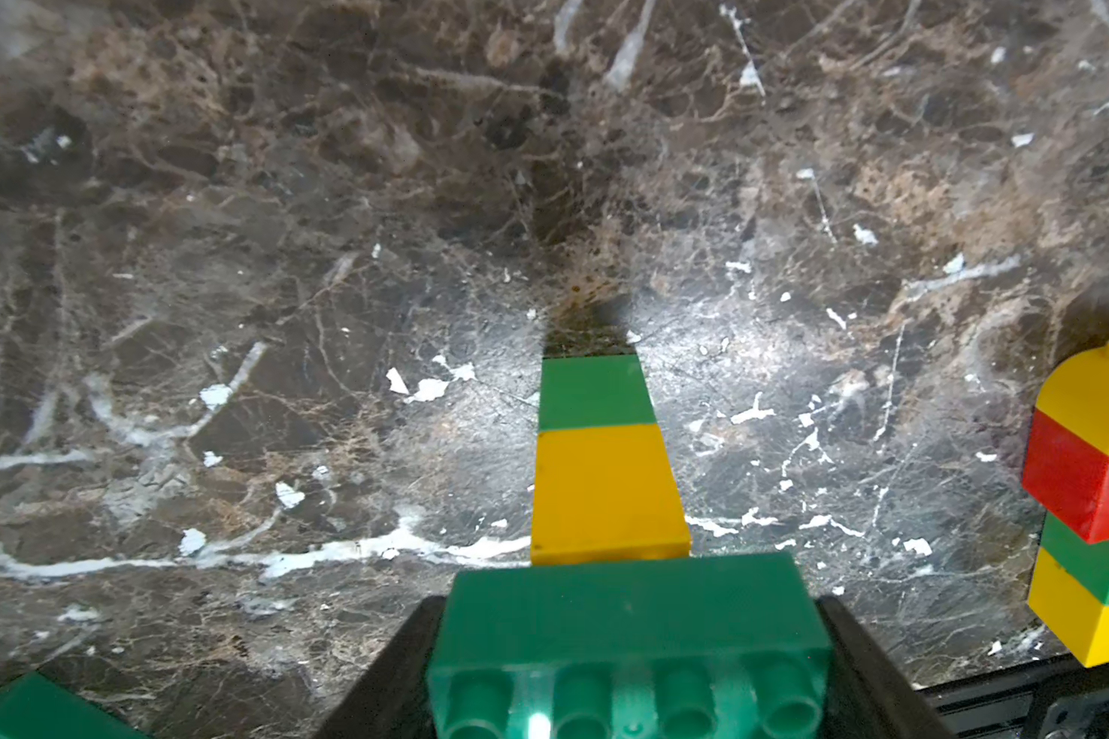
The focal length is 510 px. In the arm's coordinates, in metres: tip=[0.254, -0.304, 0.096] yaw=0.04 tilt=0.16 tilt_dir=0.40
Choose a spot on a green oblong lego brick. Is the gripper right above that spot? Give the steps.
Green oblong lego brick: at (630, 661)
Spot straight below the gripper: (626, 625)
Gap right in the picture ≈ -0.002 m
Gap up in the picture ≈ 0.011 m, ignoring height (the point only appears below the landing spot because of the viewpoint)
Picture right, in the arm's axes = (cos(yaw), sin(yaw)) = (cos(0.04), sin(0.04)) = (0.999, 0.040)
Picture up, in the arm's axes = (-sin(yaw), cos(yaw)) = (-0.040, 0.999)
Move = gap right × picture right + gap up × picture up = -0.002 × (0.999, 0.040) + 0.011 × (-0.040, 0.999) = (-0.002, 0.011) m
New position = tip + move = (0.254, -0.304) + (-0.002, 0.011) = (0.252, -0.293) m
Distance to move = √((-0.002)² + 0.011²) = 0.011 m
Lined up (within 0.02 m)? 0.011 < 0.02, so yes
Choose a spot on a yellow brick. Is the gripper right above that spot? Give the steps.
Yellow brick: at (605, 493)
Spot straight below the gripper: (626, 625)
Gap right in the picture ≈ -0.002 m
Gap up in the picture ≈ 0.010 m
Picture right, in the arm's axes = (cos(yaw), sin(yaw)) = (cos(0.04), sin(0.04)) = (0.999, 0.040)
Picture up, in the arm's axes = (-sin(yaw), cos(yaw)) = (-0.040, 0.999)
Move = gap right × picture right + gap up × picture up = -0.002 × (0.999, 0.040) + 0.010 × (-0.040, 0.999) = (-0.002, 0.010) m
New position = tip + move = (0.254, -0.304) + (-0.002, 0.010) = (0.252, -0.294) m
Distance to move = √((-0.002)² + 0.010²) = 0.010 m
Lined up (within 0.02 m)? 0.010 < 0.02, so yes
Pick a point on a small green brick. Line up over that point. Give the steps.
Small green brick: at (592, 392)
Spot straight below the gripper: (626, 625)
Gap right in the picture ≈ -0.001 m
Gap up in the picture ≈ 0.012 m
Picture right, in the arm's axes = (cos(yaw), sin(yaw)) = (cos(0.04), sin(0.04)) = (0.999, 0.040)
Picture up, in the arm's axes = (-sin(yaw), cos(yaw)) = (-0.040, 0.999)
Move = gap right × picture right + gap up × picture up = -0.001 × (0.999, 0.040) + 0.012 × (-0.040, 0.999) = (-0.001, 0.012) m
New position = tip + move = (0.254, -0.304) + (-0.001, 0.012) = (0.253, -0.292) m
Distance to move = √((-0.001)² + 0.012²) = 0.012 m
Lined up already (within 0.02 m)? 0.012 < 0.02, so yes
